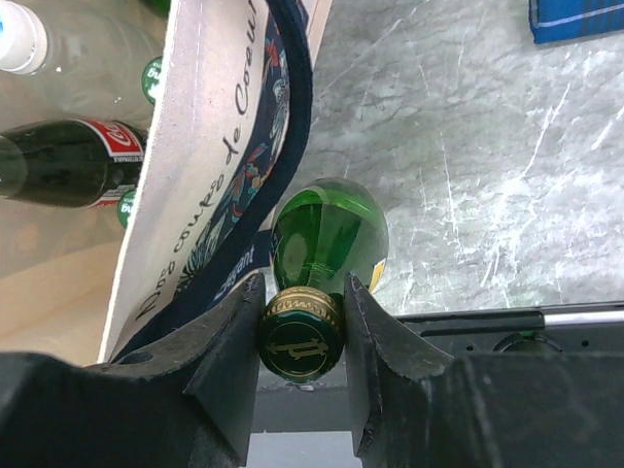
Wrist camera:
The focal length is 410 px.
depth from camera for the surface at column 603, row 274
About 35.6 cm
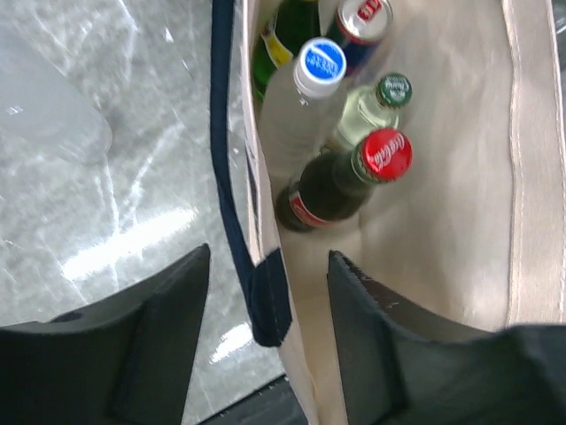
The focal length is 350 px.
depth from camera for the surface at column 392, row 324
About 7.1 cm
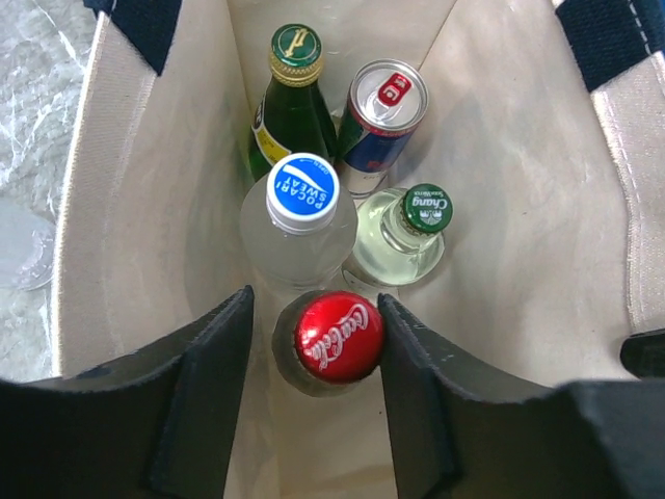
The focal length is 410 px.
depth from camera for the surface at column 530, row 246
About 19.6 cm
